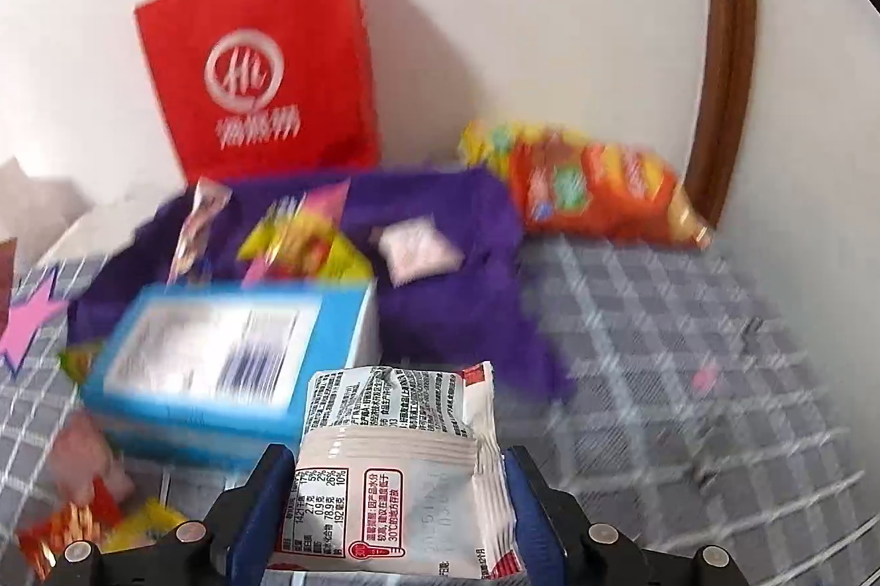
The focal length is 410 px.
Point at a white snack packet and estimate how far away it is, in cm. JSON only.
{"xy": [398, 478], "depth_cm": 10.2}
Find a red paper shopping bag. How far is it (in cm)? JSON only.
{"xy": [258, 57], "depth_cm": 30.4}
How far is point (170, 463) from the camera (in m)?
0.20
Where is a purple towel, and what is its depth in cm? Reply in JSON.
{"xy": [461, 317], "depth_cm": 22.2}
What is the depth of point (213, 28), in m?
0.28
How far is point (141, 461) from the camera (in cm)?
20.5
